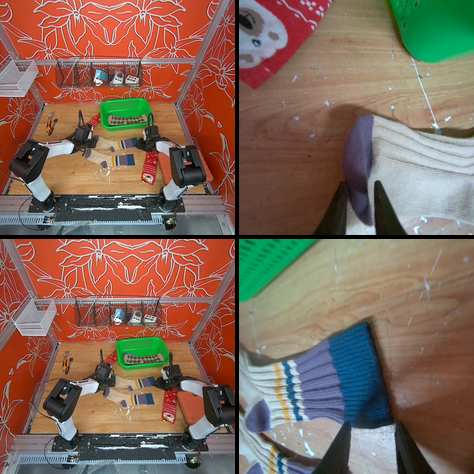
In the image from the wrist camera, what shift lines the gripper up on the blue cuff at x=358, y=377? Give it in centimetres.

Left: 1.3 cm, up: 2.5 cm.

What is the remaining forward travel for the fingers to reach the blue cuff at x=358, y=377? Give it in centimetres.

Approx. 2.5 cm.

